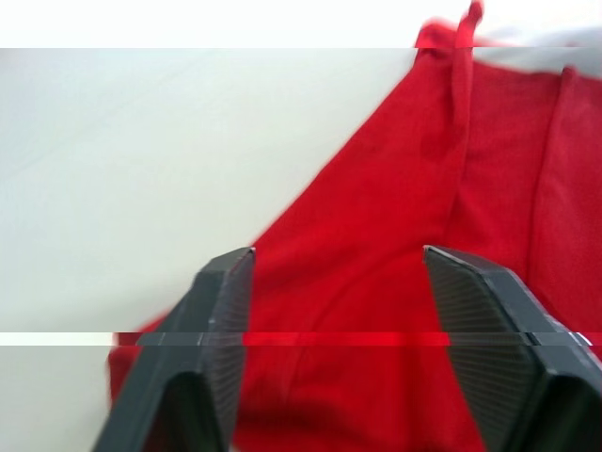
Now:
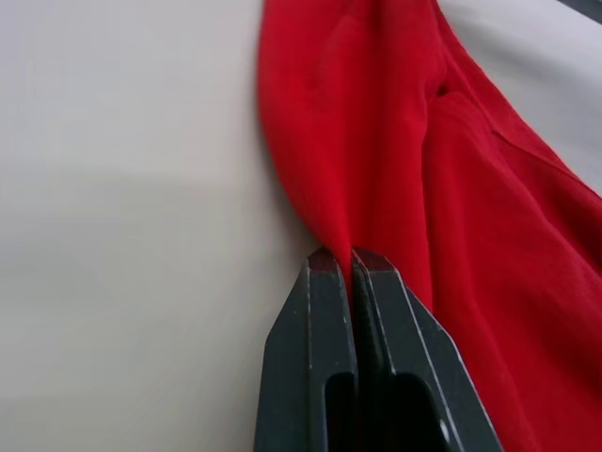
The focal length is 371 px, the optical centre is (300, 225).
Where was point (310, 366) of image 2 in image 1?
on the gripper
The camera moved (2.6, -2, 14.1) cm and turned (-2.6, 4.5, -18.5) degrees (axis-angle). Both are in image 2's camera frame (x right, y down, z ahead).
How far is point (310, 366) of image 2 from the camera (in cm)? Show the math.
Match in image 1: it moves with the camera, so can't triangulate
Estimated depth ≈ 5.7 cm
